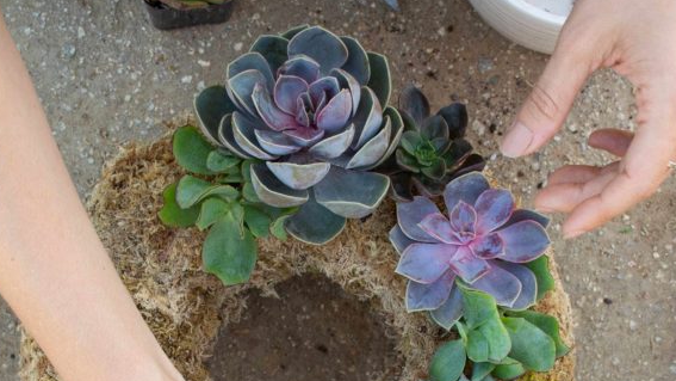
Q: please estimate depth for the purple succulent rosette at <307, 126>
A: Close to 23.3 in.
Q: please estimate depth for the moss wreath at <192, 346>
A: Close to 27.1 in.
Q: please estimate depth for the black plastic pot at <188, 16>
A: Close to 31.8 in.
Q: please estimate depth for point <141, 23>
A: Close to 32.9 in.
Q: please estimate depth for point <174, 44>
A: Close to 32.8 in.
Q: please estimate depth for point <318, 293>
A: Close to 32.1 in.
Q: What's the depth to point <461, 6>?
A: Somewhere near 32.8 in.
